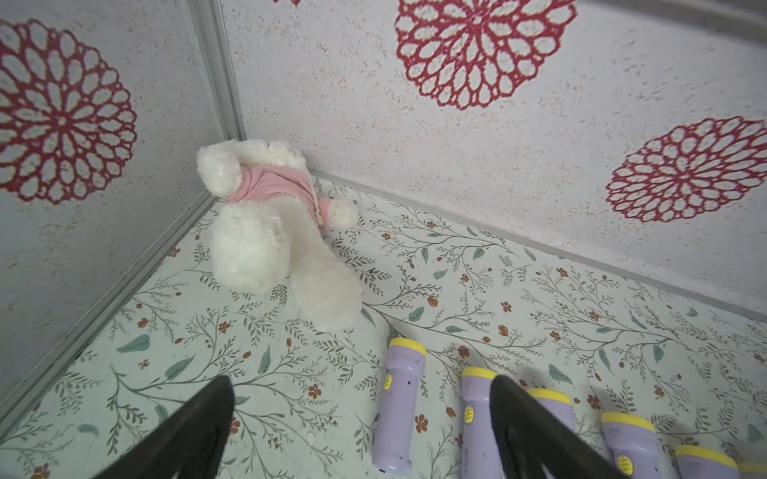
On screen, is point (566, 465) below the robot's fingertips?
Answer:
yes
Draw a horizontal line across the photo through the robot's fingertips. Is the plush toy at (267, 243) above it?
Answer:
yes
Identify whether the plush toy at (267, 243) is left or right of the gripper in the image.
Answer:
left
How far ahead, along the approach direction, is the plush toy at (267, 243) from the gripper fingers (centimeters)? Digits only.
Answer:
13.7
